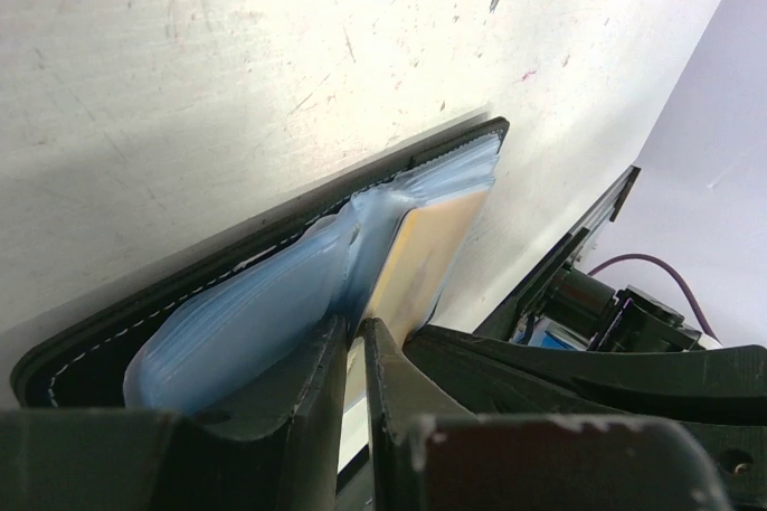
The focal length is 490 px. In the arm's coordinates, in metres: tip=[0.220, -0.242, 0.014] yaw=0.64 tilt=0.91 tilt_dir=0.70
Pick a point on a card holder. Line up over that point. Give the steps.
Card holder: pixel (68, 372)
Where the gripper would land: (333, 310)
Error right in the image ~ -0.064 m
Error up in the image ~ 0.054 m (as if seen from straight overhead; perspective puts the point's pixel below the landing spot)
Image right, in the arm's axes = (cos(yaw), sin(yaw)) = (cos(0.64), sin(0.64)) = (0.802, 0.597)
Image up, in the arm's axes = (-sin(yaw), cos(yaw)) = (-0.597, 0.802)
Move = error right * image right + error up * image up = -0.064 * (0.802, 0.597) + 0.054 * (-0.597, 0.802) = (-0.084, 0.005) m
Goal = tip + move = (0.220, -0.242) + (-0.084, 0.005) = (0.136, -0.237) m
Length of the move = sqrt((-0.084)**2 + 0.005**2) = 0.084 m
Lined up before the move (within 0.02 m)? 0.084 >= 0.02, so no
